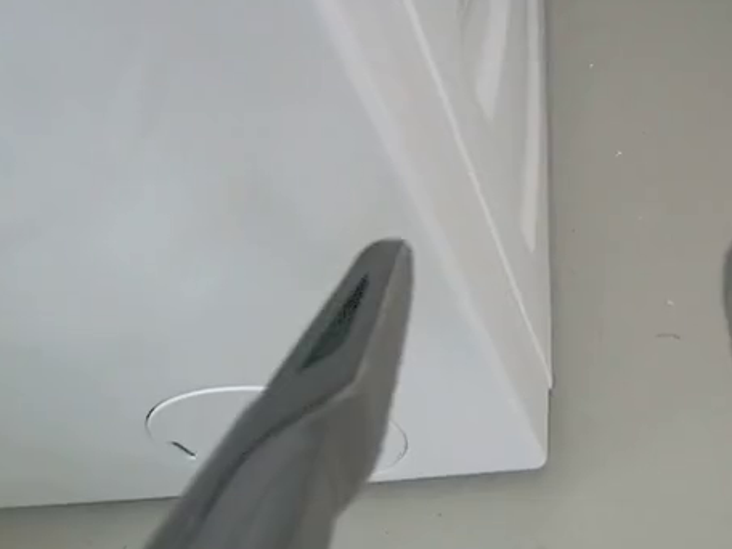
<question>The spot at (647, 195) and the spot at (23, 81): which of them is farther from the lens?</question>
<answer>the spot at (647, 195)</answer>
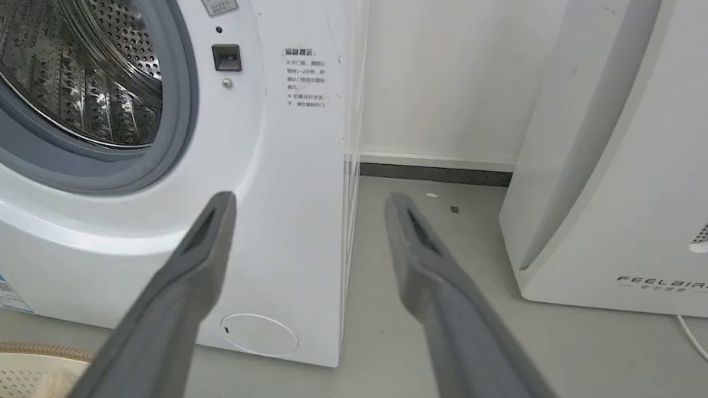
<question>The spot at (355, 345) and the spot at (164, 390): which of them is farther from the lens?</question>
<answer>the spot at (355, 345)</answer>
